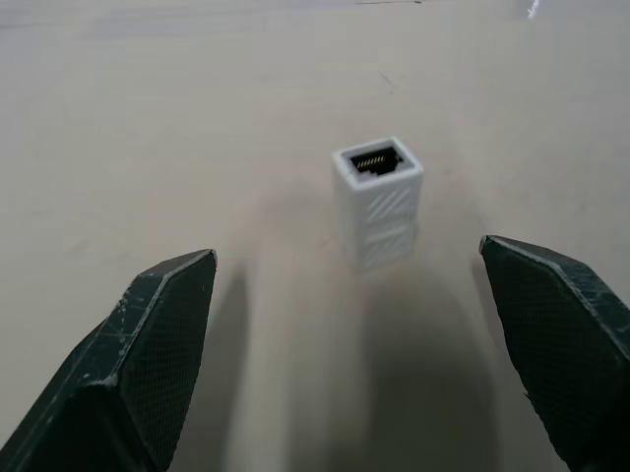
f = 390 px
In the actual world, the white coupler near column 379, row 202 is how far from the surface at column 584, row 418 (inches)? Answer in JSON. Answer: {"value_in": 2.3}
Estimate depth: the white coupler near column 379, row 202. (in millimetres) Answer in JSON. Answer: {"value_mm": 98}
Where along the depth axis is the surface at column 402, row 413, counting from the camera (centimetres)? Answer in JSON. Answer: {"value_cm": 8.7}
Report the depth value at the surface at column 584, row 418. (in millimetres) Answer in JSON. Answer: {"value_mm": 62}
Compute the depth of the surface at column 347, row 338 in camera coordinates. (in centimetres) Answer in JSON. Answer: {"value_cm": 10.1}
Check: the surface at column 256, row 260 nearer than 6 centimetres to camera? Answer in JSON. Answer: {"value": false}
